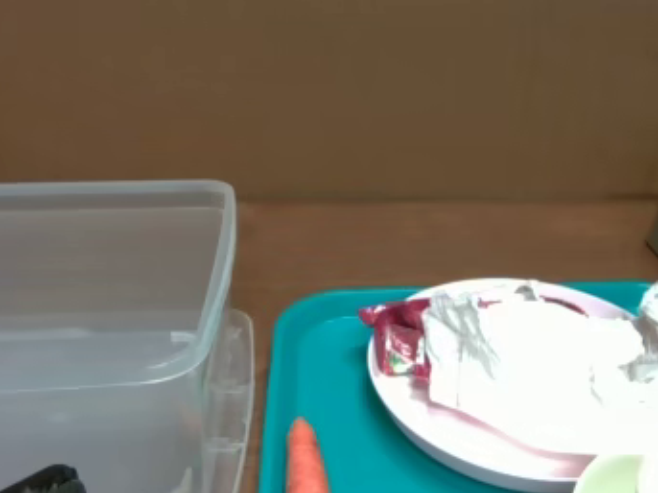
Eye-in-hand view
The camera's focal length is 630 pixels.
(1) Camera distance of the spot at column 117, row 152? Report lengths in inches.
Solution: That's 24 inches.
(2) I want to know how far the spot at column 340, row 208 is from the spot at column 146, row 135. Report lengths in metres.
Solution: That's roughly 0.19 metres.
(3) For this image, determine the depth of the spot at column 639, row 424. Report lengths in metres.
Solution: Its depth is about 0.30 metres.
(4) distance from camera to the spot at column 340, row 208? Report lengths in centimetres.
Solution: That's 61 centimetres.
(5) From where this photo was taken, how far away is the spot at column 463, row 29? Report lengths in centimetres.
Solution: Estimated at 55 centimetres.
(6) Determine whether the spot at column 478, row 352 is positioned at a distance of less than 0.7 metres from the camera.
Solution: Yep
